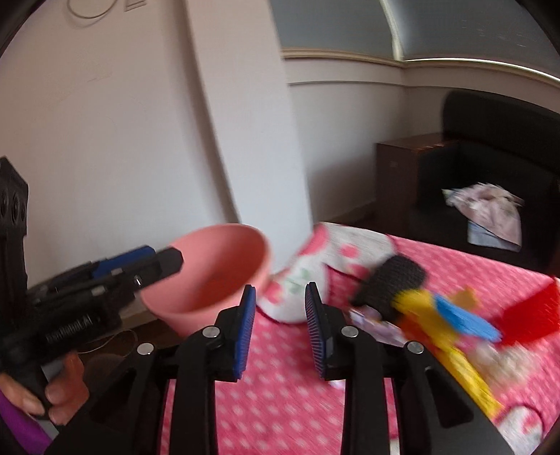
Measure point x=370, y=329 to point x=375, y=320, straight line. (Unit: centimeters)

1.2 cm.

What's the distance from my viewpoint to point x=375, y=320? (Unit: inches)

7.0 in.

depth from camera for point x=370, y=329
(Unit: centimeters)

17.0 cm.

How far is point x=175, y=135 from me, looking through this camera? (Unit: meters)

0.666 m.

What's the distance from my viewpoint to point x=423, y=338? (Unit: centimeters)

16.2 cm.

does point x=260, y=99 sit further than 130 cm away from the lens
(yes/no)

No.

